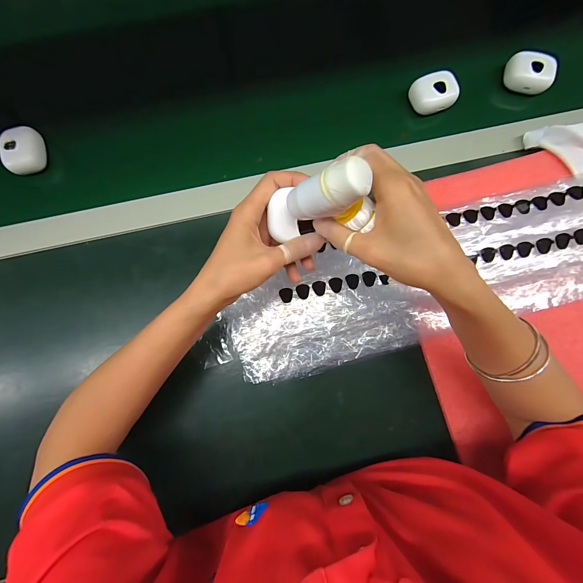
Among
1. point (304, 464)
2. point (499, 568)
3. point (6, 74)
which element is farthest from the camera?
point (6, 74)

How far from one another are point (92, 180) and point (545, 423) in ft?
2.870

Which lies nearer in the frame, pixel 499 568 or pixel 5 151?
pixel 499 568

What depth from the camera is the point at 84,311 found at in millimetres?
343

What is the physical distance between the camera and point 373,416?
12.60 inches

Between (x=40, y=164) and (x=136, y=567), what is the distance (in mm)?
462

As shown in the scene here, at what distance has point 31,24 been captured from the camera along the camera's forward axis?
528 millimetres

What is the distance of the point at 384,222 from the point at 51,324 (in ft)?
1.269

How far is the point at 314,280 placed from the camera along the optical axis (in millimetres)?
338

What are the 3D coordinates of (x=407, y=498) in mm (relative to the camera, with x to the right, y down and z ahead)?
(88, 159, 222)

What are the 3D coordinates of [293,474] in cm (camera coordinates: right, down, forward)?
(0.2, 19.3, 30.5)

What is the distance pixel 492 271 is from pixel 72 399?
436 mm

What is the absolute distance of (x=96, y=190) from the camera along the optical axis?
67.0 cm

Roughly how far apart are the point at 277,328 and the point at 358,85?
786 millimetres

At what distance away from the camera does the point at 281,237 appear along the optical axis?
0.771ft

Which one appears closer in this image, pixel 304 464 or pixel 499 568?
pixel 499 568

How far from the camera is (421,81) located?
368 millimetres

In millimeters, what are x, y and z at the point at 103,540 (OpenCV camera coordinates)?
(-121, 160, 185)

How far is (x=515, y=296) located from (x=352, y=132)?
2.355 ft

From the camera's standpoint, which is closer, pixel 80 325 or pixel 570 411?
pixel 570 411

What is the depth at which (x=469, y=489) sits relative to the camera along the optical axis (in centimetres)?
21.8

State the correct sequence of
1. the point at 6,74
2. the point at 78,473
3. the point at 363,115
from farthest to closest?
1. the point at 363,115
2. the point at 6,74
3. the point at 78,473

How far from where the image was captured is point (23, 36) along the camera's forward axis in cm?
52.8
